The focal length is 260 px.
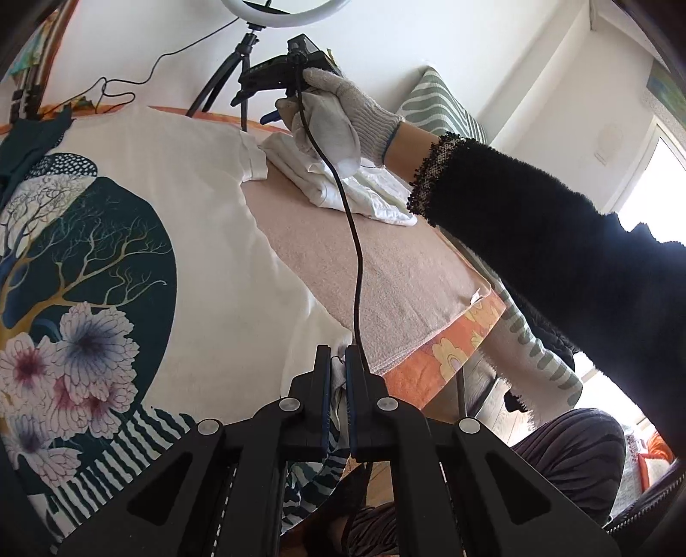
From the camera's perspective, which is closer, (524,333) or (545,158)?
(524,333)

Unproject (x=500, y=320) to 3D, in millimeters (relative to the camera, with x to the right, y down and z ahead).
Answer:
(397, 86, 557)

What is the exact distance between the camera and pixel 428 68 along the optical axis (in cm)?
62.6

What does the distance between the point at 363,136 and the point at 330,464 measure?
0.843 ft

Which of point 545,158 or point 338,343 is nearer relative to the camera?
point 338,343

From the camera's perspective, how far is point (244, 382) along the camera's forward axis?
0.434 ft

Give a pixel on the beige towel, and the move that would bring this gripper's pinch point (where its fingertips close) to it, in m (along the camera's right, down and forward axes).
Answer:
[386,274], offset (0.054, -0.047, 0.170)

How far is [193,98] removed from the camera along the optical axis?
1.304 feet

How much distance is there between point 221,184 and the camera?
0.808ft

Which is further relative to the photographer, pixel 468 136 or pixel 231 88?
pixel 468 136

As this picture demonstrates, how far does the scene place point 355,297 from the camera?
238 mm

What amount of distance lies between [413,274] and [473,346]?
0.407ft

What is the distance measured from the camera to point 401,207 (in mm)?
418

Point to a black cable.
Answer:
(360,265)

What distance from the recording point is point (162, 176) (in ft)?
0.686

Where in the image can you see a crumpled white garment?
[365, 189]

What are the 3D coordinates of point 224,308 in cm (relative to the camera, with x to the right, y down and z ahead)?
(-7.4, 1.5, 15.8)

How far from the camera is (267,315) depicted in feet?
0.570

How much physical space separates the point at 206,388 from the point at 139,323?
0.054 meters

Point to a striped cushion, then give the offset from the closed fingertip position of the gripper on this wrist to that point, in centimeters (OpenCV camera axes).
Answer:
[437,103], offset (30.8, -60.3, 50.8)

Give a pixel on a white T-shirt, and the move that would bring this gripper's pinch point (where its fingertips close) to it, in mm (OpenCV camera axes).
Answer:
(206, 223), offset (-113, -87, 70)

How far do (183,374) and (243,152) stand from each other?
0.957 ft
